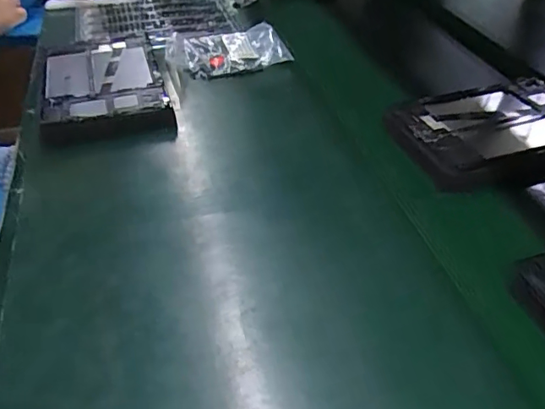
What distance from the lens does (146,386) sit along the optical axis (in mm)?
369

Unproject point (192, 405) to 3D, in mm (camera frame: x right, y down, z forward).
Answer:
(-56, 141, 358)

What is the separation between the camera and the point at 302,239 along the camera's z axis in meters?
0.485

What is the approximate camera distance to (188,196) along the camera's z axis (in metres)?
0.536

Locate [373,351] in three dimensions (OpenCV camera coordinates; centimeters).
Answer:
(7.8, 11.4, 38.6)

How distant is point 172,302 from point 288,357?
0.108m

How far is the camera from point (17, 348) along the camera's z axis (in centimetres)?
39.4

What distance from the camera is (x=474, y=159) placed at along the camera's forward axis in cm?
52.8

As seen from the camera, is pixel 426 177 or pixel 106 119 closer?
pixel 426 177

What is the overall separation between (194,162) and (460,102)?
1.145ft

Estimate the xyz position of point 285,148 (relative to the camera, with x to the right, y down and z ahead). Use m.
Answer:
(0.015, -0.063, 0.569)

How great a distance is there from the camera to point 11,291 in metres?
0.436

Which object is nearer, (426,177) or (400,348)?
(400,348)

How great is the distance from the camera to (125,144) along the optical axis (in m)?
0.612

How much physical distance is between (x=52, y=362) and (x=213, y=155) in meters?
0.280

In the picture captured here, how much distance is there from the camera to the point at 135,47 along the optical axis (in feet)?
2.416

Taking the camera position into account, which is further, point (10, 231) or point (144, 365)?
point (10, 231)

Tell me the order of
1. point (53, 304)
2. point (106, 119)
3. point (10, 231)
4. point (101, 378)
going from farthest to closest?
1. point (106, 119)
2. point (10, 231)
3. point (53, 304)
4. point (101, 378)

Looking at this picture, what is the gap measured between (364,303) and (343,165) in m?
0.182

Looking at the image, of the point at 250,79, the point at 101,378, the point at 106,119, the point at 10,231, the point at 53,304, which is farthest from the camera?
the point at 250,79

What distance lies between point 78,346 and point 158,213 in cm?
15.9

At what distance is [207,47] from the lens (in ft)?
2.563

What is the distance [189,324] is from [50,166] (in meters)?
0.283
